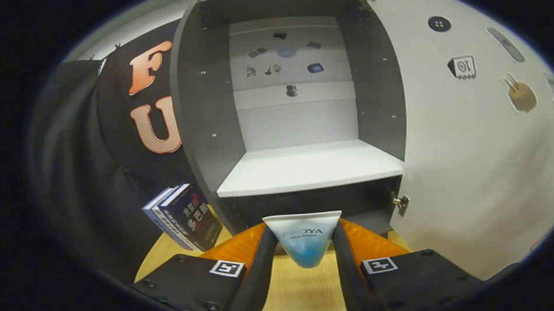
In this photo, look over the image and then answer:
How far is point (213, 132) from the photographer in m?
0.411

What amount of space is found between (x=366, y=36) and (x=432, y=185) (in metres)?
0.417

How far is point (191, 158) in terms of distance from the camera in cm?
31.4

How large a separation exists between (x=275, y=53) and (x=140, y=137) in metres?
0.854

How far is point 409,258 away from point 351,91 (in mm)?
613

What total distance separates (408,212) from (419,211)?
4.2 centimetres

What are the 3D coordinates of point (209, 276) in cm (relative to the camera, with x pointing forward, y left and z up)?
(6.7, 3.4, -6.3)

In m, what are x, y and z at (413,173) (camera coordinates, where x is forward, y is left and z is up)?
(0.287, -0.253, -0.039)

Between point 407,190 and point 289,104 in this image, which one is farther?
point 289,104

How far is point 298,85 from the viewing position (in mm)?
577

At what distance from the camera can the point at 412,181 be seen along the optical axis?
29.5cm

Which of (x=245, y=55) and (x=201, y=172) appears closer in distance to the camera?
(x=201, y=172)

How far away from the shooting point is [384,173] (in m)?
0.328

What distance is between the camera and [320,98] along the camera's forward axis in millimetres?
584

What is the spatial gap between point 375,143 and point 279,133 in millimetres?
310

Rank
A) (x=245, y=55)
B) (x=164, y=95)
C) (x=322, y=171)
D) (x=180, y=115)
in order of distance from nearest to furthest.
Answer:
(x=180, y=115)
(x=322, y=171)
(x=245, y=55)
(x=164, y=95)

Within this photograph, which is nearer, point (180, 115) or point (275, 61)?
point (180, 115)

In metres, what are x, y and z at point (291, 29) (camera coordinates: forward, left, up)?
(0.512, -0.031, 0.491)

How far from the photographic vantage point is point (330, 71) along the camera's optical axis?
21.88 inches

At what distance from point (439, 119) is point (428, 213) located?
0.638 feet

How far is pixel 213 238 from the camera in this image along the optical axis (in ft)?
2.010

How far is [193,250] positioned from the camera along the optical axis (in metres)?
0.534

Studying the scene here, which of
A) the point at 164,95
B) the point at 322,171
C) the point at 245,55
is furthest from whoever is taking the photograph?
the point at 164,95
